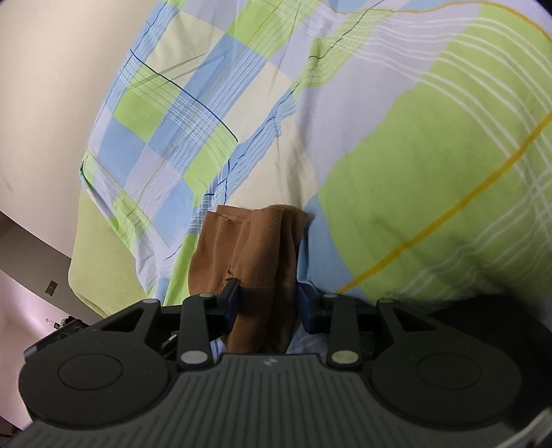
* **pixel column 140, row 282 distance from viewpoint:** 629mm
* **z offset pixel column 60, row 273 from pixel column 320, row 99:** 1538mm
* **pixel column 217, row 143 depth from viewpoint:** 531mm
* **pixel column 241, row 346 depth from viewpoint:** 125mm
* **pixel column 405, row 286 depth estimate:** 101mm
